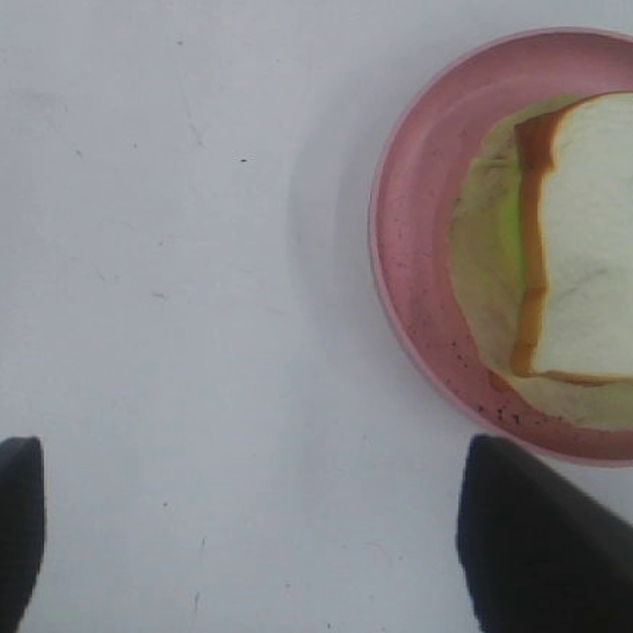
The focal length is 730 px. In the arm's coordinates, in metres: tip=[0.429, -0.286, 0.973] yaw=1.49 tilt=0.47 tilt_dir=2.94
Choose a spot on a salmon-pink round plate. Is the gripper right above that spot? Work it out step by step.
Salmon-pink round plate: at (525, 69)
Going straight down, the gripper lands at: (211, 417)
Gap right in the image ≈ 0.155 m
Gap up in the image ≈ 0.173 m
Image right, in the arm's axes = (cos(yaw), sin(yaw)) = (cos(1.49), sin(1.49)) = (0.081, 0.997)
Image up, in the arm's axes = (-sin(yaw), cos(yaw)) = (-0.997, 0.081)
Move = gap right * image right + gap up * image up = 0.155 * (0.081, 0.997) + 0.173 * (-0.997, 0.081) = (-0.160, 0.169) m
Goal = tip + move = (0.429, -0.286) + (-0.160, 0.169) = (0.269, -0.117) m
Distance to move = sqrt((-0.160)^2 + 0.169^2) = 0.233 m
Lined up (within 0.02 m)? 0.233 >= 0.02, so no
